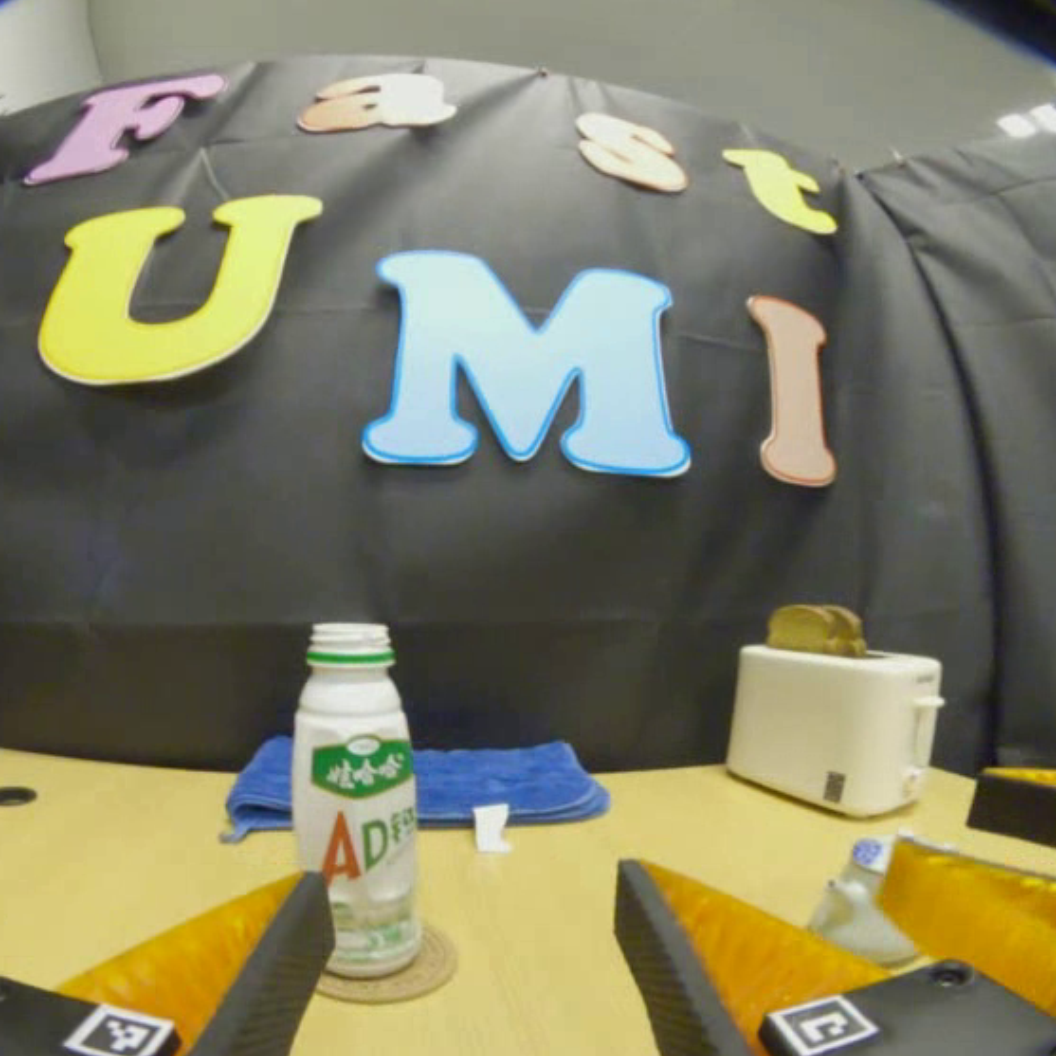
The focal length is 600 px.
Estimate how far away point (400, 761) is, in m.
0.26
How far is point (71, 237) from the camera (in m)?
0.56
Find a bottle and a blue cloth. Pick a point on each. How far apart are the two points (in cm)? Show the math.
Bottle: at (353, 761), depth: about 24.8 cm
Blue cloth: at (539, 780), depth: about 58.5 cm
Offset in the image plane: about 17.1 cm
Depth offset = 58.5 - 24.8 = 33.7 cm
Straight-line distance = sqrt(offset in the image plane^2 + depth offset^2) = sqrt(17.1^2 + 33.7^2) = 37.8 cm
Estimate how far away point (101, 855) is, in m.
0.39
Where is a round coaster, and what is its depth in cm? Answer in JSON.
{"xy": [429, 969], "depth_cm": 28.7}
